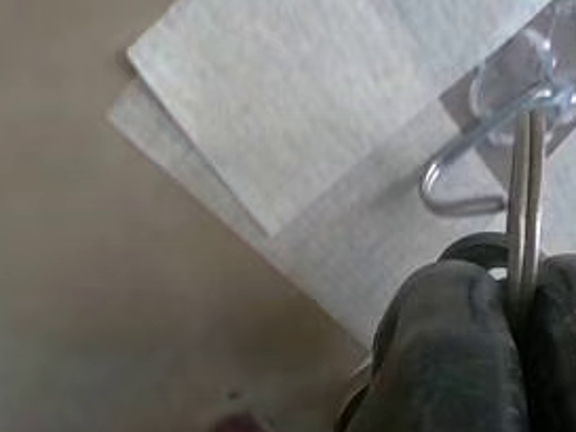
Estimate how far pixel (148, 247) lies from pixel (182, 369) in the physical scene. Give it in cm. Just about 2.0 centimeters.
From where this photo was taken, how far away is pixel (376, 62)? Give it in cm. It's about 11.2 centimeters away.
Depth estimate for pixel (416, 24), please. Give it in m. Estimated at 0.112 meters.
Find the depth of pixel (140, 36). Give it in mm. Around 101 millimeters.
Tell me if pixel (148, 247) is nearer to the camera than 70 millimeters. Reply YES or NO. NO.
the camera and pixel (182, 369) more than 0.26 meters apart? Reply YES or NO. NO.
